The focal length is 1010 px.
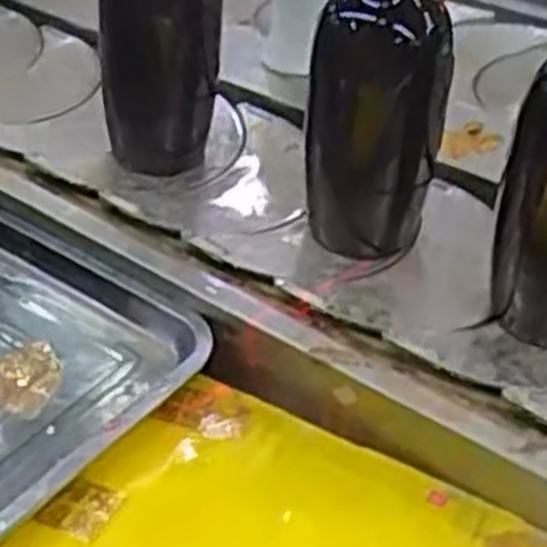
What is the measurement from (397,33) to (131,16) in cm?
21.9

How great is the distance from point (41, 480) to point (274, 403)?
0.502 ft

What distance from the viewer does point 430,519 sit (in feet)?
1.787

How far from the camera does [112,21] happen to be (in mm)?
743

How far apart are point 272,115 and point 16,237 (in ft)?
0.813

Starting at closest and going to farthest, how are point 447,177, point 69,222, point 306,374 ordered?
point 306,374, point 69,222, point 447,177

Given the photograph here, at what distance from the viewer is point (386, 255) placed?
0.711 m

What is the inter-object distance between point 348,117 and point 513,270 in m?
0.139

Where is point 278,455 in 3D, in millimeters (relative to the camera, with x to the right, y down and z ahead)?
(2, 99, 568)

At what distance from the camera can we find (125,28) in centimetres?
73.4

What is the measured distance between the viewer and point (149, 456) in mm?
562

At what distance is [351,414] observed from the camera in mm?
596

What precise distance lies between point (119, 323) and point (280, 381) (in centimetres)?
11.1

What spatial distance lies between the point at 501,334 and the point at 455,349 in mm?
35

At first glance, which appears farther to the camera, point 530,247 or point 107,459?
point 530,247

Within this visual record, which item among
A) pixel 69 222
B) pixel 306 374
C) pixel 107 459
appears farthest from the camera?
pixel 69 222

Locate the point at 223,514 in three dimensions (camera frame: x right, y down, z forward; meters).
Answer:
(-0.026, 0.123, 0.527)

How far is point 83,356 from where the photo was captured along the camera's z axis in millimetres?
624

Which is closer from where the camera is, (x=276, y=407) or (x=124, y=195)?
(x=276, y=407)

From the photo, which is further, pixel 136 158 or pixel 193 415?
pixel 136 158

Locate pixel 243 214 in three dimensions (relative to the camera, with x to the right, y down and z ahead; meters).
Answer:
(-0.022, -0.042, 0.721)

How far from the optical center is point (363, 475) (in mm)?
567

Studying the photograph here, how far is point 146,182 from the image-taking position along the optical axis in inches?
29.44
